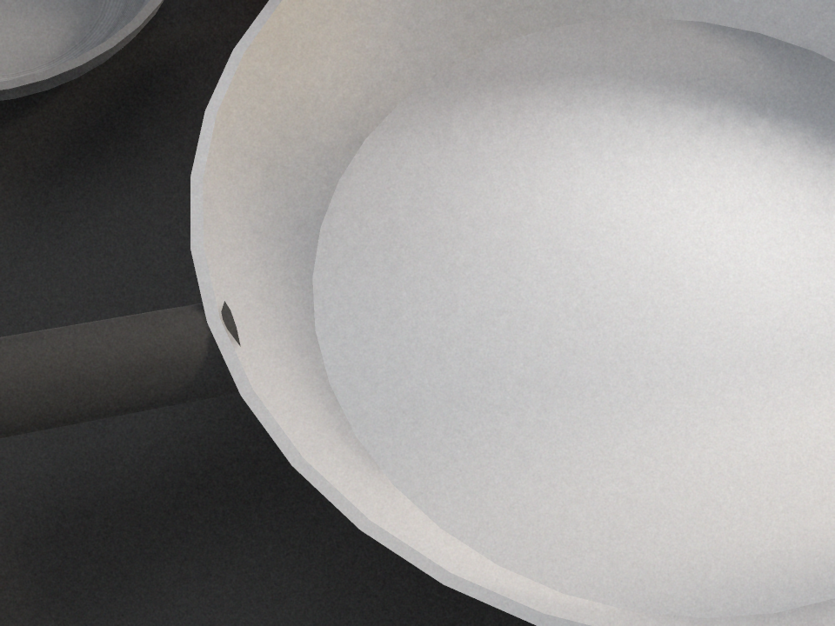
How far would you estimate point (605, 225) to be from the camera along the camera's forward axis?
1.420 ft

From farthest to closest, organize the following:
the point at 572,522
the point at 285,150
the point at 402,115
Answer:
1. the point at 402,115
2. the point at 285,150
3. the point at 572,522

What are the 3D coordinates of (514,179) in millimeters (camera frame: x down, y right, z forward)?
(-36, 26, 441)

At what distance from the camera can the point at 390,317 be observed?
416mm

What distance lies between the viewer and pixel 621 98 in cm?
45.7

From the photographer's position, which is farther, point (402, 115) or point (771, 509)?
point (402, 115)

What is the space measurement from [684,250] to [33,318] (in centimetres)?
16.9

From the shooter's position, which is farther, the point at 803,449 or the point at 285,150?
the point at 285,150

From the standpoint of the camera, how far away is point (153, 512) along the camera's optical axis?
1.279ft

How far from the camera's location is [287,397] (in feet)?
1.221

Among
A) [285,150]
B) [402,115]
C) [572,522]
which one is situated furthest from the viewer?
[402,115]

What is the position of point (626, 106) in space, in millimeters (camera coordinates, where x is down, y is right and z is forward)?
(-57, 58, 456)

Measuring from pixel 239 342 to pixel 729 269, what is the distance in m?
0.135

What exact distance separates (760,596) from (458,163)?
0.470 ft

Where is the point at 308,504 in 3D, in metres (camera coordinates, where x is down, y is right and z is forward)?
(0.046, -0.026, 0.391)

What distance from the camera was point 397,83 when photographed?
0.454 m

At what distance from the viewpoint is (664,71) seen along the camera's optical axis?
0.463 m

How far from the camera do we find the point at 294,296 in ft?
1.346

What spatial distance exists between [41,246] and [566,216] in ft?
0.457

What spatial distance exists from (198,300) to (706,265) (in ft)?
0.433

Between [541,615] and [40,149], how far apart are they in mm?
207

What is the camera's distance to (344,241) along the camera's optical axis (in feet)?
1.409

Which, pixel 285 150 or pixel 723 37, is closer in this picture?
pixel 285 150
